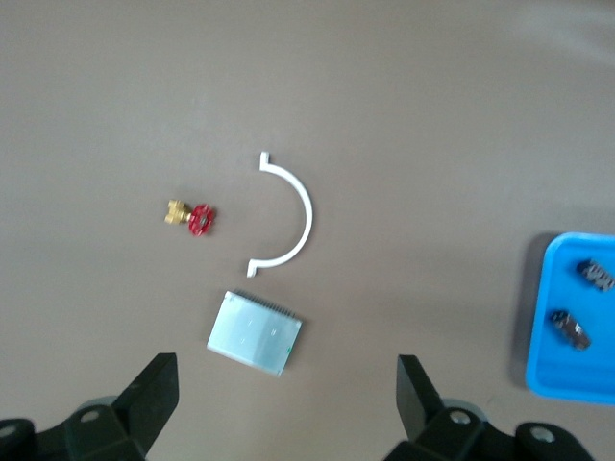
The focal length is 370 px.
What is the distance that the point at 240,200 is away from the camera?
0.612m

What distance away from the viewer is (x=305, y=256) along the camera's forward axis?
61.4 cm

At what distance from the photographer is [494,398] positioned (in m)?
0.620

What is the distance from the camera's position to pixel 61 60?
1.989 feet

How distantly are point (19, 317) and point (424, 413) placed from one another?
0.780 metres

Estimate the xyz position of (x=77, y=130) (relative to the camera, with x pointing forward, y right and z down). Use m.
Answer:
(0.616, -0.389, -0.175)

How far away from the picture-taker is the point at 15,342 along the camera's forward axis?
662 mm

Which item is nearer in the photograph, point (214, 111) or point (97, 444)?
point (97, 444)

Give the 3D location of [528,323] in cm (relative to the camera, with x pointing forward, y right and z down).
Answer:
(60.5, 35.6, 14.5)

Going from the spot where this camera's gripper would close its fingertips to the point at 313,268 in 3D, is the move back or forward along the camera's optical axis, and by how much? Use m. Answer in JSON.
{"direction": "forward", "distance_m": 0.452}

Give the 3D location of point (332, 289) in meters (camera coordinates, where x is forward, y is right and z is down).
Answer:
(0.618, 0.035, 0.091)

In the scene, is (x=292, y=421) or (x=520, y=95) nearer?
(x=520, y=95)

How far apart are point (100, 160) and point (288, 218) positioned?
0.331 m

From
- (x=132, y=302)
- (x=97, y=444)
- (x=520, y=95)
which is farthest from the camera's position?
(x=132, y=302)

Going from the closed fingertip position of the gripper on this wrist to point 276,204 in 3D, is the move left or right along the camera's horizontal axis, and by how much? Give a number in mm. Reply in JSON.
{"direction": "left", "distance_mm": 46}

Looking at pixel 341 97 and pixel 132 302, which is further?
pixel 132 302

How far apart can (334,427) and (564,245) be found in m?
0.483

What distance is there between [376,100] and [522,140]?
236mm

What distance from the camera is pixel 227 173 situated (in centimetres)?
60.8

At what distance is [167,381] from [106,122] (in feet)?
1.968

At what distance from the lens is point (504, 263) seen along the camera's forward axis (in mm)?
597

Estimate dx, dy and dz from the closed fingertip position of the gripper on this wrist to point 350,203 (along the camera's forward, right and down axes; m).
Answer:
(0.436, 0.074, -0.113)

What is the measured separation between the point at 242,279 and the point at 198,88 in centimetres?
31.8

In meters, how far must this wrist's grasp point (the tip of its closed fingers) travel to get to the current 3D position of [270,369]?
0.469

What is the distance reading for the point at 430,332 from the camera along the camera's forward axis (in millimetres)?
616

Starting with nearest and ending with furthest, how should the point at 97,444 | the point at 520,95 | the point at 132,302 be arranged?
the point at 97,444
the point at 520,95
the point at 132,302

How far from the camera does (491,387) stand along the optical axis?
0.619 meters
